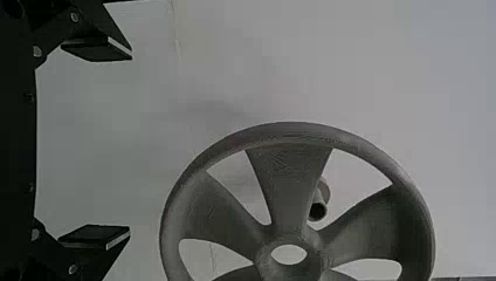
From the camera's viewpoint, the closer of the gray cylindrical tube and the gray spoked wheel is the gray spoked wheel.
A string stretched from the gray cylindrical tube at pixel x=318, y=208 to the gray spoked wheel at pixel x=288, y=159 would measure 201 mm.
